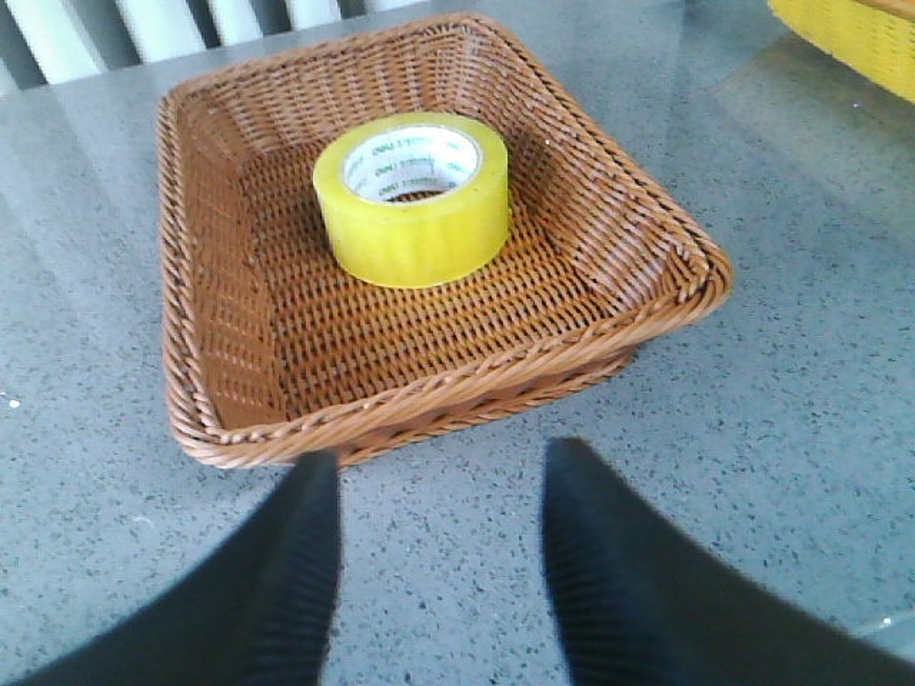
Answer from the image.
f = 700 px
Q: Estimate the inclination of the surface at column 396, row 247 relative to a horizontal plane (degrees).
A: 90
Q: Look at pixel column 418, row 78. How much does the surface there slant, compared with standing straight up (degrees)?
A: 20
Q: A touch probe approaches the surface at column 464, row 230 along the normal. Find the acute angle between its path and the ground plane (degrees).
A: 1
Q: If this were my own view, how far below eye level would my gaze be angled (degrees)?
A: 47
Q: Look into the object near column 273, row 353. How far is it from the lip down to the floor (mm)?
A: 58
